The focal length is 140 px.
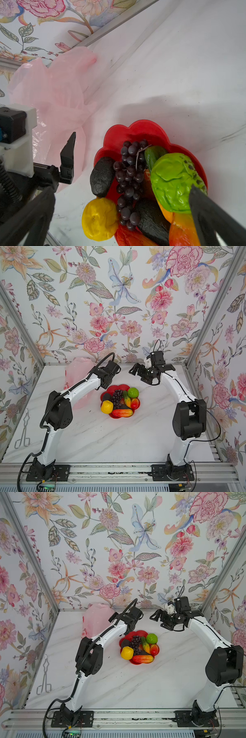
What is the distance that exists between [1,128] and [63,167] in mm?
99

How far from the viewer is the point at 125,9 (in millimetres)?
357

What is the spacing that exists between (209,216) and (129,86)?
0.29 meters

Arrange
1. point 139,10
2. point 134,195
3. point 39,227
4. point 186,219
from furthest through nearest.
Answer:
point 139,10, point 134,195, point 186,219, point 39,227

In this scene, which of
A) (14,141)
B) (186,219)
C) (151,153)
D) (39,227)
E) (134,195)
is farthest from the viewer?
(134,195)

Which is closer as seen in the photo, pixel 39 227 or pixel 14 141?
pixel 39 227

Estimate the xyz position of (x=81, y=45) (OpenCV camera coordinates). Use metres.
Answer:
(-0.152, -0.264, 0.486)

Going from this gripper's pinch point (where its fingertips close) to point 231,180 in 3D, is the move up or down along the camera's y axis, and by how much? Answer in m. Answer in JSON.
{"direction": "down", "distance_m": 0.035}

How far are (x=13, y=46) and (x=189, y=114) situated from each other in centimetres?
66.6

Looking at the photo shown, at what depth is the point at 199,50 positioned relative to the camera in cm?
23.4

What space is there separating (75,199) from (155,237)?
35.3 centimetres

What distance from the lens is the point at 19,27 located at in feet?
1.38

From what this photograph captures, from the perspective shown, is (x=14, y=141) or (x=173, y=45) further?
(x=173, y=45)

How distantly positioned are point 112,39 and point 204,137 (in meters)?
0.32

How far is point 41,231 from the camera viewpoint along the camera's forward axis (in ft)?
0.27

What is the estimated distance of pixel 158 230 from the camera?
243mm

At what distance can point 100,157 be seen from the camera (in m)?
0.34

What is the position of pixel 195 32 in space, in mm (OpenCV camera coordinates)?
(127, -150, 238)

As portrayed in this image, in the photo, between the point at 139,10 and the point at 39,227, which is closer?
the point at 39,227

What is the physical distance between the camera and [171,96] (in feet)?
0.88

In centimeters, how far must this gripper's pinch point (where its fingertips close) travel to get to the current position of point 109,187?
22.3

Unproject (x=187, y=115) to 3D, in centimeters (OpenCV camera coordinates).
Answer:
(11.6, -1.3, 25.1)

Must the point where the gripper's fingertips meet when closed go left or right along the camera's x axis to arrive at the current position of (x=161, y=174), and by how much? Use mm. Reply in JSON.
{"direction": "right", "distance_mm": 53}

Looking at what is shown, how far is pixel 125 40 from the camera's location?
0.34 metres

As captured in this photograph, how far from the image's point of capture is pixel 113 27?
37.7 cm

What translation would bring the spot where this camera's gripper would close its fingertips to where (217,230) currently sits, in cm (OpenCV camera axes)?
(5.0, 0.4, -2.4)

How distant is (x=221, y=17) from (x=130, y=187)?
317 mm
